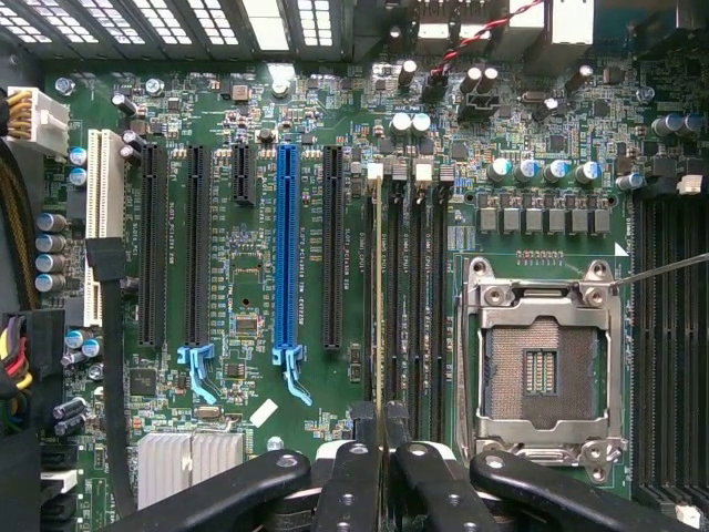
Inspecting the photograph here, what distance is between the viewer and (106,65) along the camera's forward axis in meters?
0.203

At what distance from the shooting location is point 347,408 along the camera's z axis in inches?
7.92

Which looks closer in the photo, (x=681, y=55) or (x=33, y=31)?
(x=33, y=31)

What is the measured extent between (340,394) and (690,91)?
219 millimetres

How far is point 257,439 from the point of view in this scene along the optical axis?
0.658 feet

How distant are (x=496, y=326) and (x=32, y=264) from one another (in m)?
0.213

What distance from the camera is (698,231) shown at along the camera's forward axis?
0.201 meters

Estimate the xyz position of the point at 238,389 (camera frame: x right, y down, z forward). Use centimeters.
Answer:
(-5.3, 5.5, 20.1)

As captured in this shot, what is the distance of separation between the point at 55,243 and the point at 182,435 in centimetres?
10.4

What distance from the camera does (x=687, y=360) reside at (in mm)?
200

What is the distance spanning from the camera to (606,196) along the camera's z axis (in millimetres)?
203

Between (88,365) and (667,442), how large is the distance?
271mm

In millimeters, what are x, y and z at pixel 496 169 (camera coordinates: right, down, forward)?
(65, -46, 196)

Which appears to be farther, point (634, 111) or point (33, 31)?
point (634, 111)

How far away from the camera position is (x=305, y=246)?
202mm

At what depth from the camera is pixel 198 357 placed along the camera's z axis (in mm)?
190

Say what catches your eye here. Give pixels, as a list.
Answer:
- ram (379, 288)
